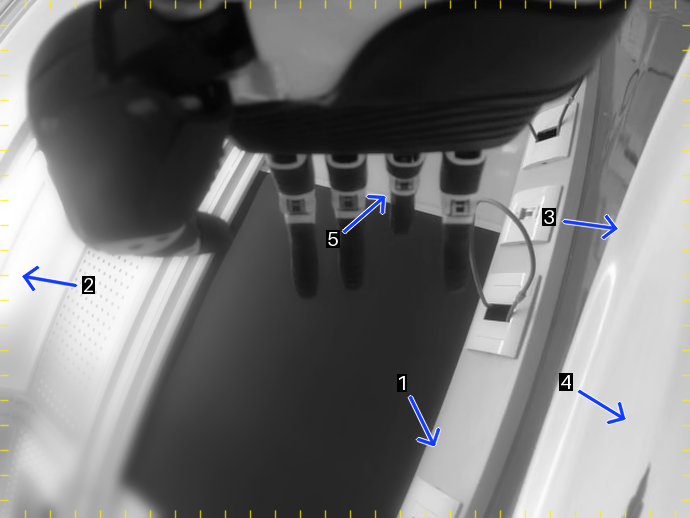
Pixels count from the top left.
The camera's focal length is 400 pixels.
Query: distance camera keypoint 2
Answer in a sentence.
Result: Seen from the camera, keypoint 2 lies at a depth of 63.2 cm.
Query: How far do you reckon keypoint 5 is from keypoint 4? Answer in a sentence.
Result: The direct distance between keypoint 5 and keypoint 4 works out to 56.2 cm.
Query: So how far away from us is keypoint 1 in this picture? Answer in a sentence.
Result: Measured from the camera, keypoint 1 is 47.4 cm away.
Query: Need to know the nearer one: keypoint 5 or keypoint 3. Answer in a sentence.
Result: Comparing how far keypoint 5 and keypoint 3 are from the camera, the nearer is keypoint 3.
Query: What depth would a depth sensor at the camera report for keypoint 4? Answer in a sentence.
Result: Keypoint 4 lies at roughly 15.2 cm from the camera.
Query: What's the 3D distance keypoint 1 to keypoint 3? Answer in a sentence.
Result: A straight line from keypoint 1 to keypoint 3 would be 37.8 cm long.
